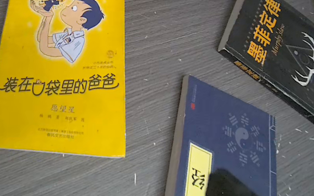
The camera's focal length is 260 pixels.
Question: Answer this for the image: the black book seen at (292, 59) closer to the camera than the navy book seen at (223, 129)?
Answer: nope

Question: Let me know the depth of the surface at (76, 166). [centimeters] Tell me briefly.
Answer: From where the picture was taken, the surface at (76, 166) is about 28.3 centimeters away.

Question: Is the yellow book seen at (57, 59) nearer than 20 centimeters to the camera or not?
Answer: nope

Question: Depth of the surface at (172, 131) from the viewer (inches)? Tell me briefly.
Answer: The camera is separated from the surface at (172, 131) by 13.8 inches.

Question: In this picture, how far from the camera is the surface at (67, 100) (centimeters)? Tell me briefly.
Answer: The camera sees the surface at (67, 100) at a depth of 27.6 centimeters.

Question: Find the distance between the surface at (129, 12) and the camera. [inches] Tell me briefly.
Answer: The distance from the camera to the surface at (129, 12) is 14.1 inches.

